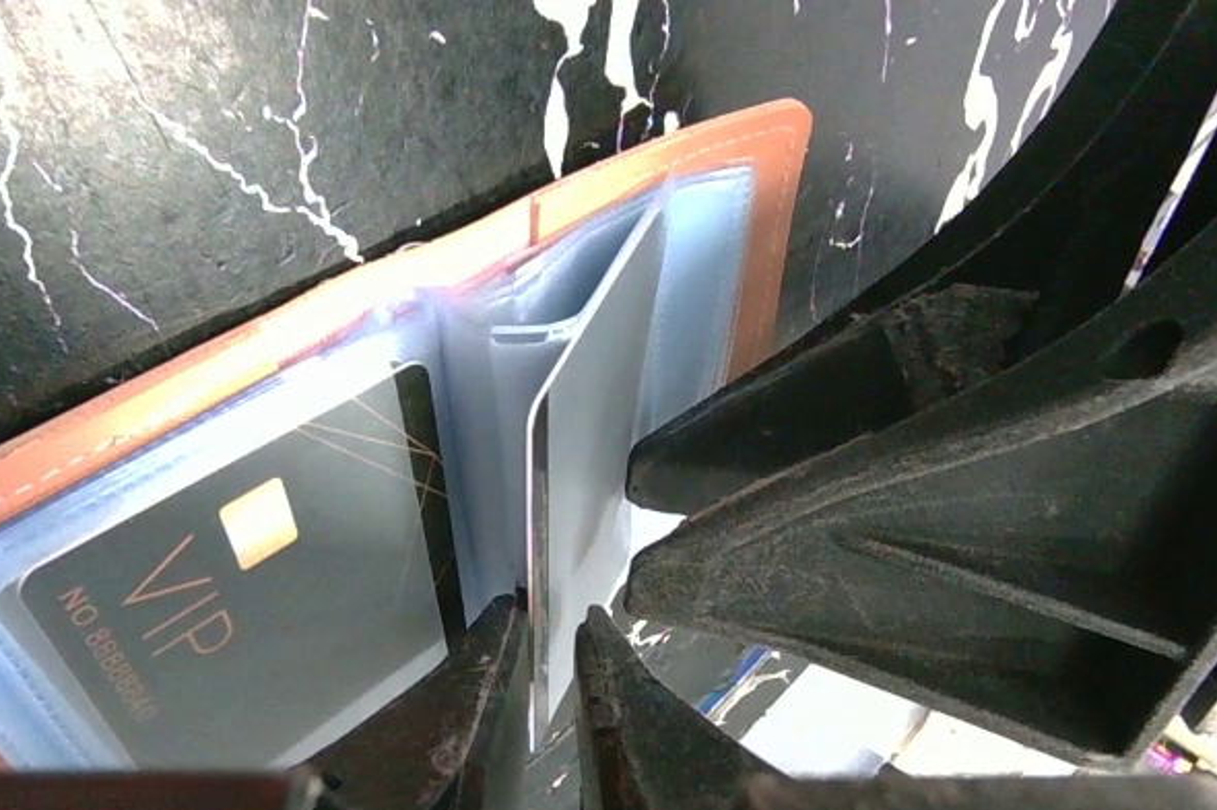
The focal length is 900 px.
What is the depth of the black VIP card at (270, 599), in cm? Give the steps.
True size ≈ 5.8 cm
Opposite edges: (93, 697), (445, 504)
Size in pixels = √((445 - 93)² + (697 - 504)²) = 401 px
Depth = focal length × true size / size in pixels = 900 × 5.8 / 401 = 13.0 cm
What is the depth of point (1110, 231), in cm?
14.2
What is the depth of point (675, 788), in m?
0.072
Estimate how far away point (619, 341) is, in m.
0.147
